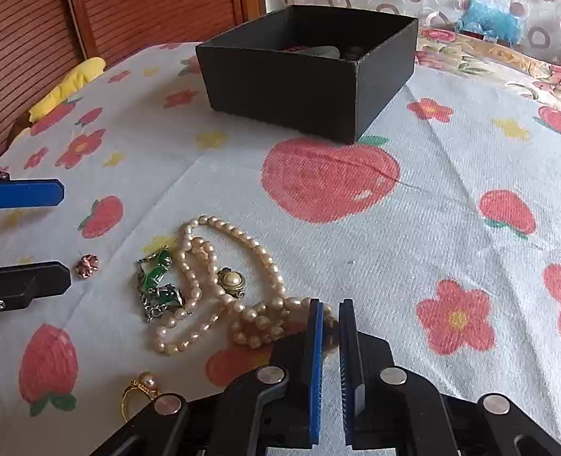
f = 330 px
The camera is separated from the yellow plush toy located at (64, 88) by 53.7 centimeters.
The vector from point (215, 433) to the yellow plush toy located at (64, 88) has a length of 73.3 centimeters.
Of the black open box located at (311, 82) and point (379, 288), the camera is farther from the black open box located at (311, 82).
For point (353, 41) versus point (360, 440), closer to the camera is point (360, 440).
Ranking point (60, 151) and point (92, 249) by depth, the farther comes out as point (60, 151).
Measured in 3D, the distance from point (60, 151) to the black open box located at (311, 82) is 25.0 centimeters.
The camera sees point (215, 433) at a depth of 6.0 centimeters.
